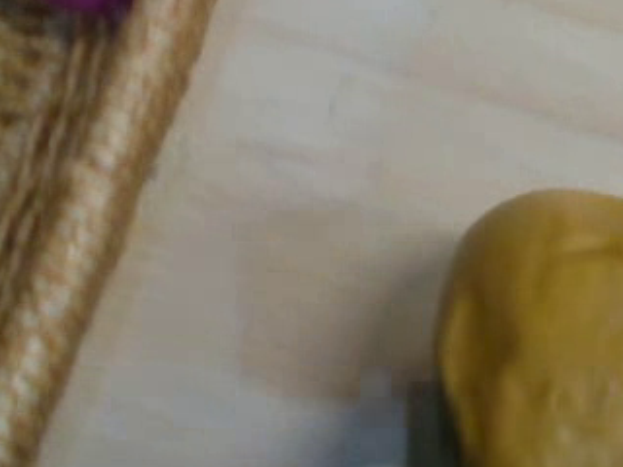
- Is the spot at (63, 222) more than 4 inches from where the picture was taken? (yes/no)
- Yes
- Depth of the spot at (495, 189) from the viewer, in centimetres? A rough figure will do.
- The depth is 24 centimetres.
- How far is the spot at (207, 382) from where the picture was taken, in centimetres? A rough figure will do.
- That's 23 centimetres.
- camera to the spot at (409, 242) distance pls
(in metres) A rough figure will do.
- Approximately 0.24 metres.
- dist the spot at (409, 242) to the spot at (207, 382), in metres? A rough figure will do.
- About 0.05 metres.
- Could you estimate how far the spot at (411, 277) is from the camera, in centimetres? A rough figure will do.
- I'd estimate 24 centimetres.
